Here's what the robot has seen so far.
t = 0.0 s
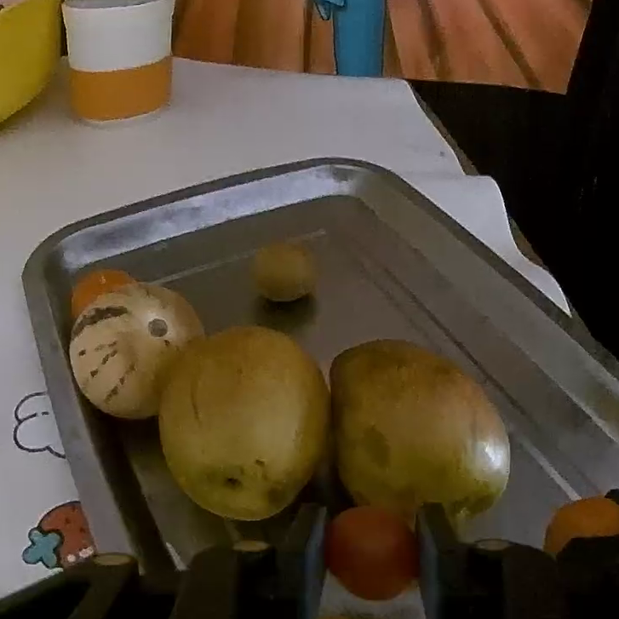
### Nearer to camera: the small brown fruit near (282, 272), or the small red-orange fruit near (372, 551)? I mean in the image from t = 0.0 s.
The small red-orange fruit.

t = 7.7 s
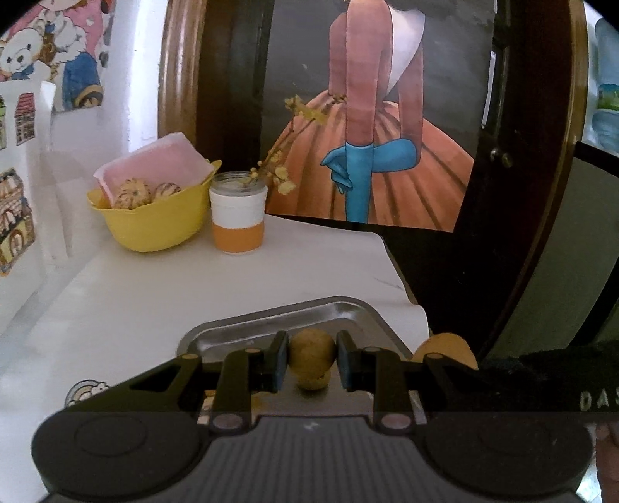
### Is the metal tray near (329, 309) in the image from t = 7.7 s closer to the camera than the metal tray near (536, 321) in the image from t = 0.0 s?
Nope.

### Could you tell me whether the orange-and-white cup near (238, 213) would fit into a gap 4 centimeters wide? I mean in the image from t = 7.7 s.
Nope.

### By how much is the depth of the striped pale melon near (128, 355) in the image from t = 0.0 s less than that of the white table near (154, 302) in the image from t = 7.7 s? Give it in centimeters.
10.1 centimeters.

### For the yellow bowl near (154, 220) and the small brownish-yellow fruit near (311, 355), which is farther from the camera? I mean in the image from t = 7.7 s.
The yellow bowl.

